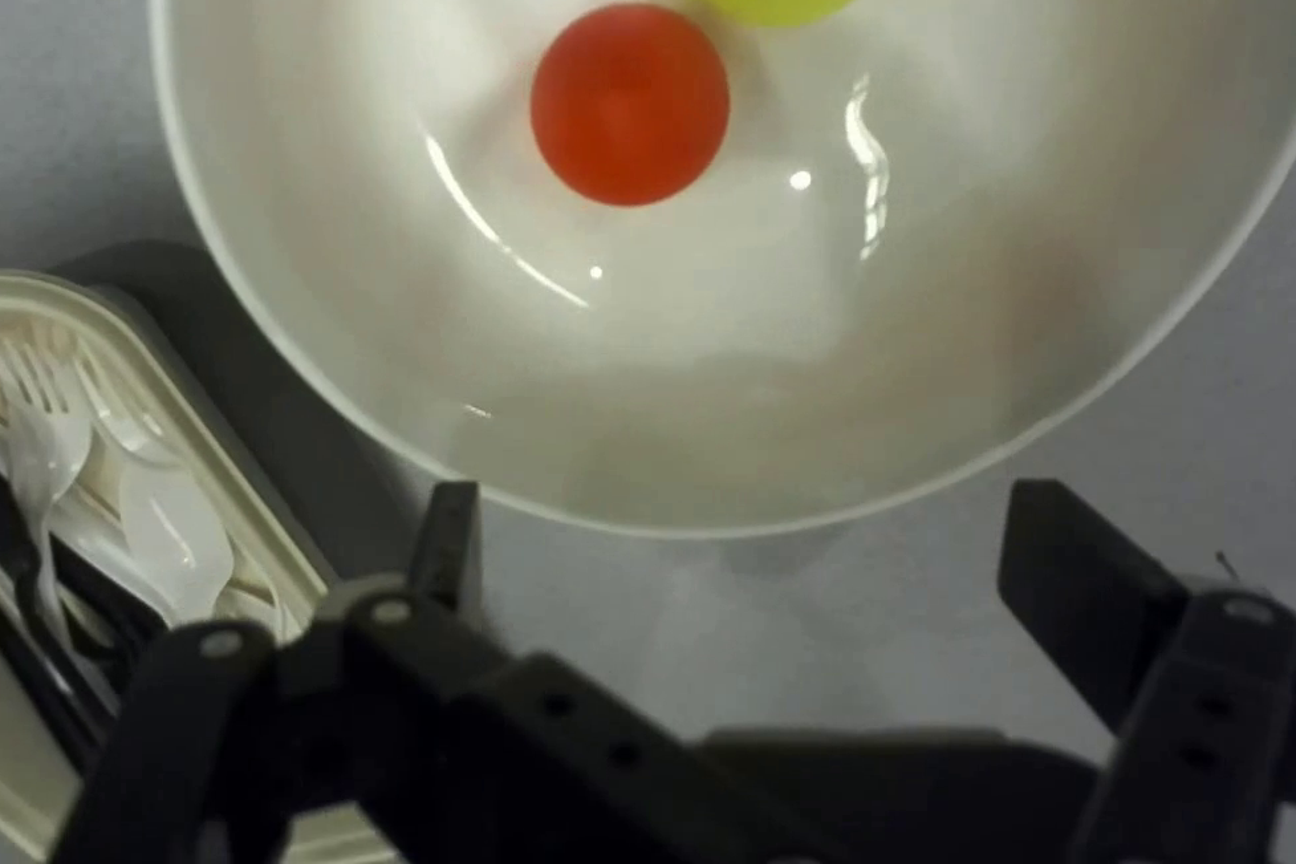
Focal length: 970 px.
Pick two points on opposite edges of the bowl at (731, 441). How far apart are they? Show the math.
True span ~ 17.7 cm
Edges: (196, 223), (1255, 223)
Span in the image = 1255 - 196 = 1059 px
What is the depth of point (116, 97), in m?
0.23
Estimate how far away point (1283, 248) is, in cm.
24.8
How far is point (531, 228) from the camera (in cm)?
22.8
